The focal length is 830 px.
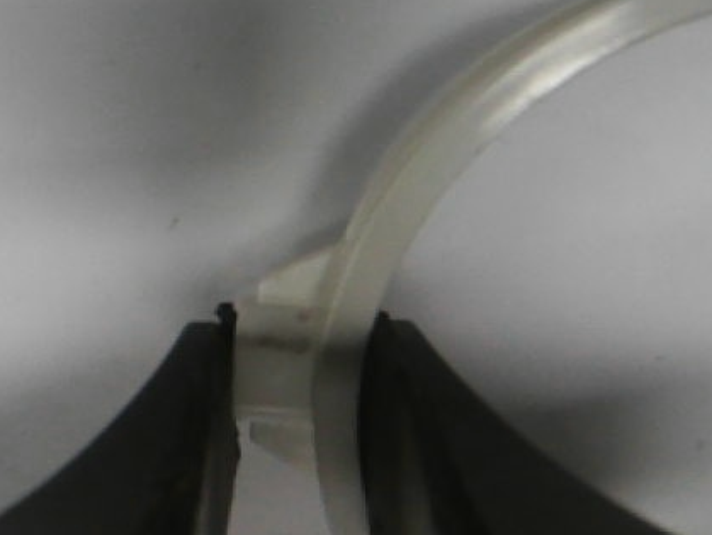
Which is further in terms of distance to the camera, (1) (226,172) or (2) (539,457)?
(1) (226,172)

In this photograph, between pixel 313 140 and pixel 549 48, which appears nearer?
pixel 549 48

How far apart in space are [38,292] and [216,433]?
0.04 m

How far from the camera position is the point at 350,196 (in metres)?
0.14

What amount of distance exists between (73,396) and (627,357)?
101 mm

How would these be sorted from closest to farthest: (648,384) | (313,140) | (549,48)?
(549,48), (313,140), (648,384)

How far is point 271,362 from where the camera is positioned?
0.422 feet

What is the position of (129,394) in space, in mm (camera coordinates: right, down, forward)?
(-38, 21, 139)

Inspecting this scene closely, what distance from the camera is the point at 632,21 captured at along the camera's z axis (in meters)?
0.12

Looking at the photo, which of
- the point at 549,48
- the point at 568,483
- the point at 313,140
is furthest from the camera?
the point at 313,140

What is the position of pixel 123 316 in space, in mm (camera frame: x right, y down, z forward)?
(-38, 8, 137)

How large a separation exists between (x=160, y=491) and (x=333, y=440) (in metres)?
0.05

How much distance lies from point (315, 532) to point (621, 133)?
0.09 meters

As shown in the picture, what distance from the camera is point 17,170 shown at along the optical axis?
128 mm

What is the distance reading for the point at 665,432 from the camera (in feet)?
0.56

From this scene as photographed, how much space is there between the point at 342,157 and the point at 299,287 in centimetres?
2.5

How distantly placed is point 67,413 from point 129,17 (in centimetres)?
6.5

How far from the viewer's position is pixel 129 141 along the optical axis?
0.13 metres

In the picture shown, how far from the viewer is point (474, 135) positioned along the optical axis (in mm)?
119

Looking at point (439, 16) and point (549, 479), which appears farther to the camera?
point (439, 16)

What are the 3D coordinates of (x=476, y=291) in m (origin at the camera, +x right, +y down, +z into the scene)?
(0.022, 0.004, 0.153)

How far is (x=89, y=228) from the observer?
13.3 cm

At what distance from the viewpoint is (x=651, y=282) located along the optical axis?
163 mm
